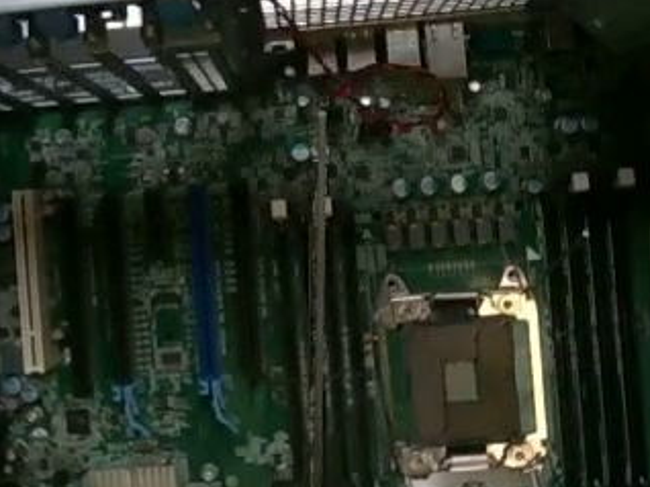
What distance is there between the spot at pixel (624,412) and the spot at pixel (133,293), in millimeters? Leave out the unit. 236
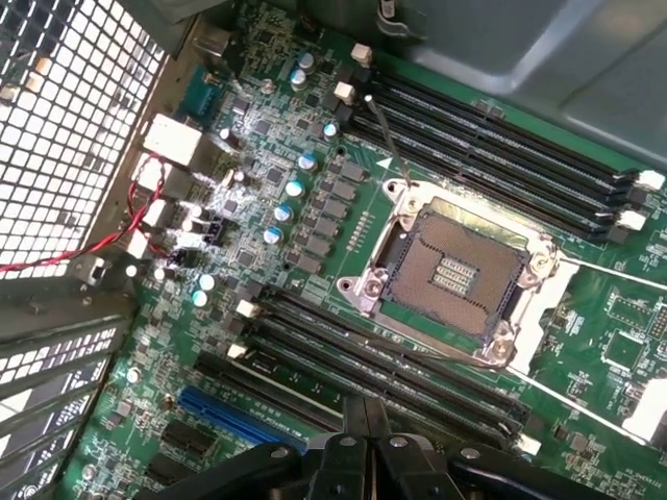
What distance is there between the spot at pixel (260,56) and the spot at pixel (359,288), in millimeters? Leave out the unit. 134
